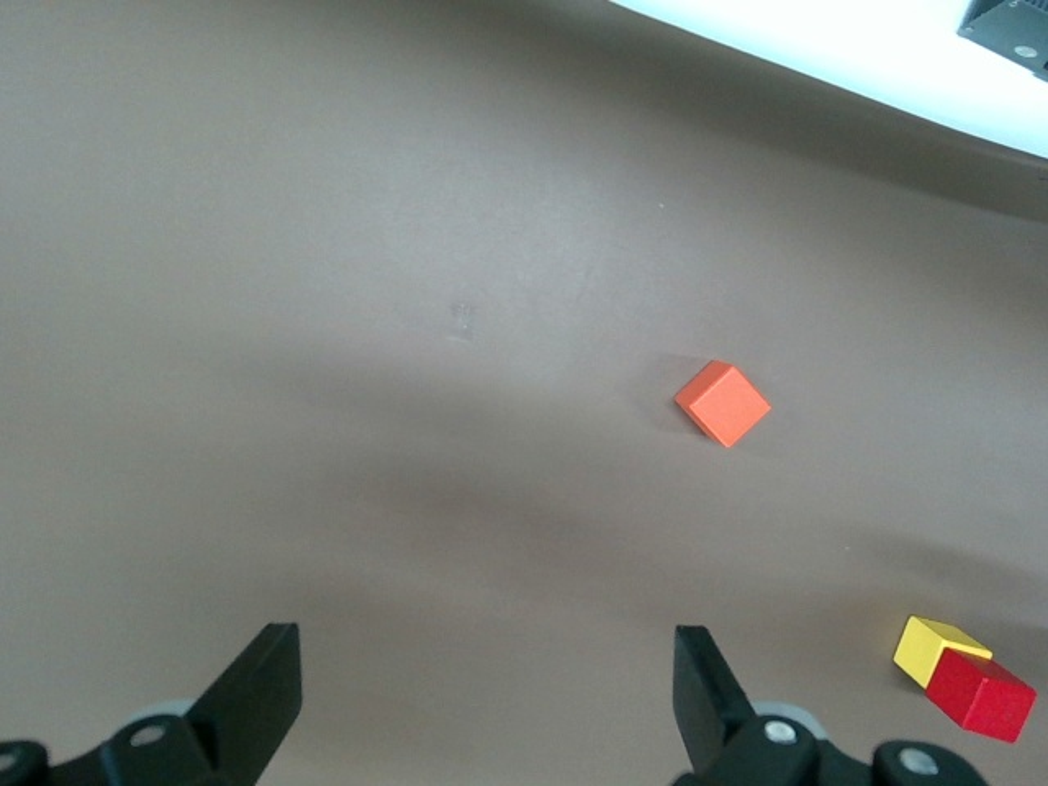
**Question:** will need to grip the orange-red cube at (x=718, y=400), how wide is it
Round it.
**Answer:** 6 centimeters

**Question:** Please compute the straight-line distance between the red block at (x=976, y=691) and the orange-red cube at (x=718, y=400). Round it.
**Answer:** 32 centimeters

